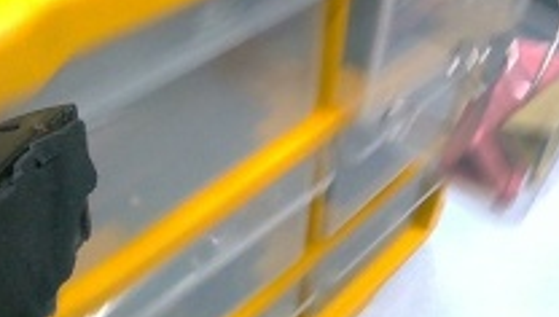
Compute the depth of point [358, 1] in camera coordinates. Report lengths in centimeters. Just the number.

19.5

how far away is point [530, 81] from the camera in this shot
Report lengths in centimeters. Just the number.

16.4

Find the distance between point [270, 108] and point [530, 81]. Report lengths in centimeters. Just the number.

8.8

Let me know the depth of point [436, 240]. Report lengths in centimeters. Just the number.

44.9

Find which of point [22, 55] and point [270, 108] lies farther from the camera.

point [270, 108]

